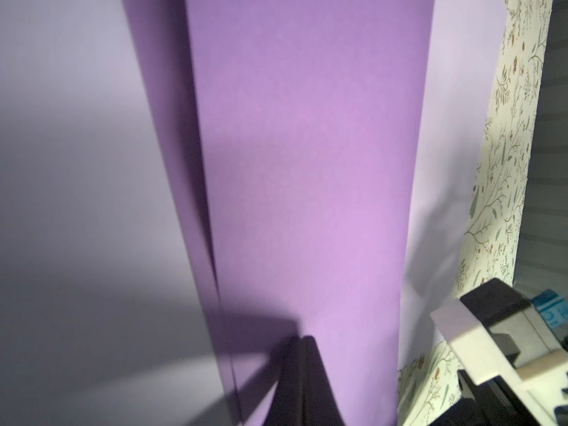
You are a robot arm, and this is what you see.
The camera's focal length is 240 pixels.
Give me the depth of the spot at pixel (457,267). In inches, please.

8.6 inches

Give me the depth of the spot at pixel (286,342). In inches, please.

3.6 inches

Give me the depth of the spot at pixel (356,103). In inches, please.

3.4 inches

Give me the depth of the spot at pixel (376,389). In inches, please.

5.6 inches

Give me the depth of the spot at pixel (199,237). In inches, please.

2.6 inches

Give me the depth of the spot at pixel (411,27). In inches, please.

3.8 inches

